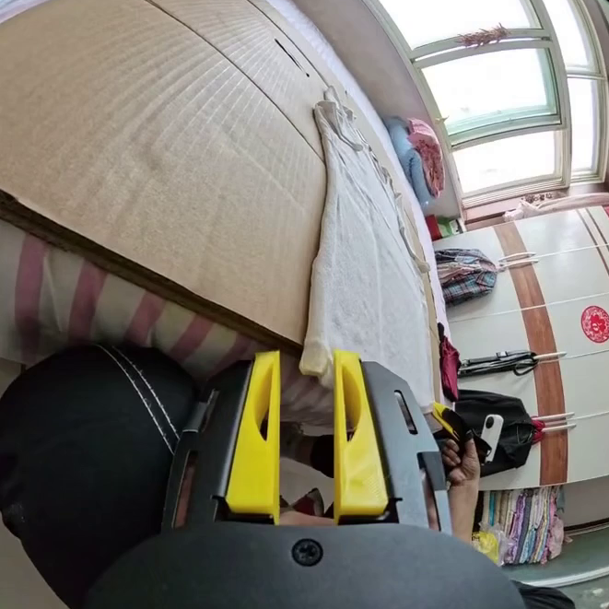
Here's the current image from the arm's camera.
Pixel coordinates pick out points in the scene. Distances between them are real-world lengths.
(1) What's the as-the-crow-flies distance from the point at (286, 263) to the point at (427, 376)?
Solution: About 800 mm
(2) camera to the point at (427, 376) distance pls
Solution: About 882 mm
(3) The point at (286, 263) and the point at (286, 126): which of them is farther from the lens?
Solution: The point at (286, 126)
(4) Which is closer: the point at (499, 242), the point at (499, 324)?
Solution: The point at (499, 324)
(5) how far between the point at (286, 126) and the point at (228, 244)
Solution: About 320 mm
